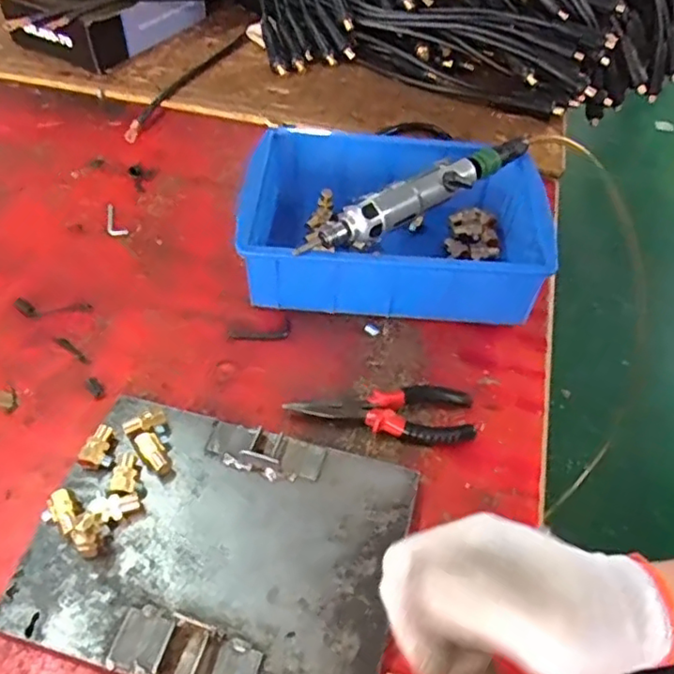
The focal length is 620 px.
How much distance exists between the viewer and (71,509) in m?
0.44

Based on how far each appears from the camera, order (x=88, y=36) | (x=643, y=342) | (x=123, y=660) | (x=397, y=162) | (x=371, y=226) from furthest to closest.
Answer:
(x=643, y=342) > (x=88, y=36) > (x=397, y=162) > (x=371, y=226) > (x=123, y=660)

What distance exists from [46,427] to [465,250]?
432 millimetres

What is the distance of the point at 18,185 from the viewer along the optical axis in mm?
719

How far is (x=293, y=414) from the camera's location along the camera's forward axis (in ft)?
1.73

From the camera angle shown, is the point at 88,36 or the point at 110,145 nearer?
the point at 110,145

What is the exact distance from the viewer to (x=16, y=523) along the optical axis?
460mm

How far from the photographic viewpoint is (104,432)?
0.48 meters

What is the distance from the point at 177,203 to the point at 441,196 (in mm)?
310

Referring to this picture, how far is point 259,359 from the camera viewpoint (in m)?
0.57

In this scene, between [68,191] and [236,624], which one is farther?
[68,191]

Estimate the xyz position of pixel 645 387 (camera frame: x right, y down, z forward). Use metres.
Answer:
(0.753, 0.123, 1.509)

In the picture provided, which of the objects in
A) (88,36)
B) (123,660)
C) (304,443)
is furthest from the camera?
(88,36)

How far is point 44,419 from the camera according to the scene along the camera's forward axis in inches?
20.45

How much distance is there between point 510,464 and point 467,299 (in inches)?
6.24

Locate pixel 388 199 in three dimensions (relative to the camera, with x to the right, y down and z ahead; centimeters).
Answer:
(4.7, -12.6, 56.4)

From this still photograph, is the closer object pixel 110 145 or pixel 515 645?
pixel 515 645

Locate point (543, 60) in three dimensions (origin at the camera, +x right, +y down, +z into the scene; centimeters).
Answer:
(28.5, -38.1, 85.2)

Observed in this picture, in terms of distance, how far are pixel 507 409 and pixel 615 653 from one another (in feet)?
0.94

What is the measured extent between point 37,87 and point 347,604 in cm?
82.8

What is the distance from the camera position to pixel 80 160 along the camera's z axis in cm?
75.4

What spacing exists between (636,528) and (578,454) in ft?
0.58

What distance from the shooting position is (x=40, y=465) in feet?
1.61
